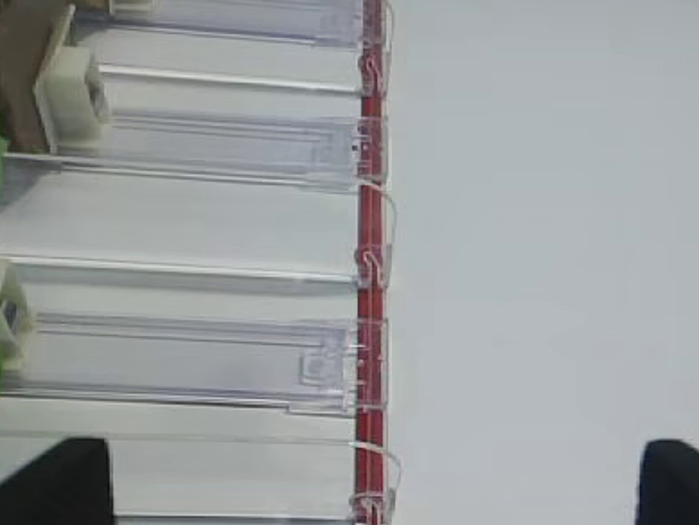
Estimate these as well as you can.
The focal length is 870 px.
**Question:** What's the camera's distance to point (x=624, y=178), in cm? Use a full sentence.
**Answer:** The estimated depth of point (x=624, y=178) from the camera is 40.8 centimeters.

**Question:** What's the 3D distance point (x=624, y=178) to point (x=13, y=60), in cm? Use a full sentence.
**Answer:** Going straight from point (x=624, y=178) to point (x=13, y=60) covers 26.5 centimeters.

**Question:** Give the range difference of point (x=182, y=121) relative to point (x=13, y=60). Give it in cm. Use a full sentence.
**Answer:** Seen from the camera, point (x=182, y=121) lies further off than point (x=13, y=60) by about 7.9 centimeters.

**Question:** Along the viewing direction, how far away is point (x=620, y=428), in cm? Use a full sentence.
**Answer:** Point (x=620, y=428) sits 32.3 centimeters from the camera.

